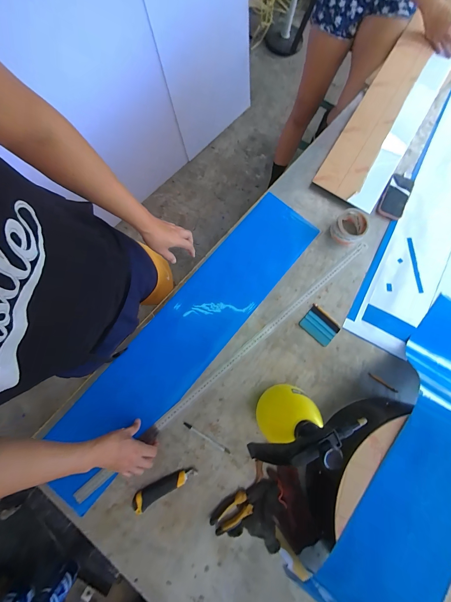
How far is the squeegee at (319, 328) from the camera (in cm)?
71.3
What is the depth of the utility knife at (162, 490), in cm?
60.9
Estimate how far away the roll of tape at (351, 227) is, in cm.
75.1
